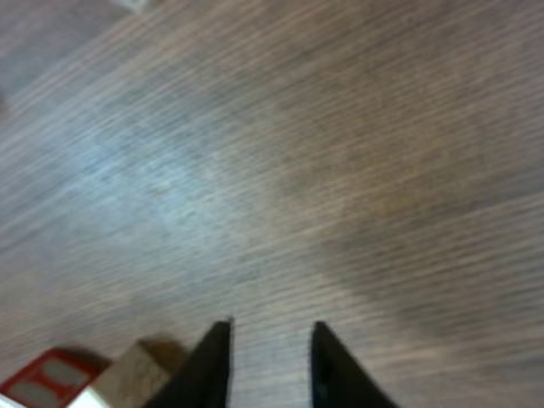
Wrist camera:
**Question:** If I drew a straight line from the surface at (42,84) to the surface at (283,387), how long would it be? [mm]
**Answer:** 150

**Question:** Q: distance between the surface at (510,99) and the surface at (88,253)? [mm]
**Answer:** 160

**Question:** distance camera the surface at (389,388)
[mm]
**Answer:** 132

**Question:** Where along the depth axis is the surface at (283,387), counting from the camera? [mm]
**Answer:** 144

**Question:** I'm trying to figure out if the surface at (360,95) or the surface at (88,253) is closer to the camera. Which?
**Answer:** surface at (360,95)

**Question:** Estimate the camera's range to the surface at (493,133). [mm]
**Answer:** 104

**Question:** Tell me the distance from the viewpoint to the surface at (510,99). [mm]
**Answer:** 101

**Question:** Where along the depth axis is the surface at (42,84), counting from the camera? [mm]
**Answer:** 139

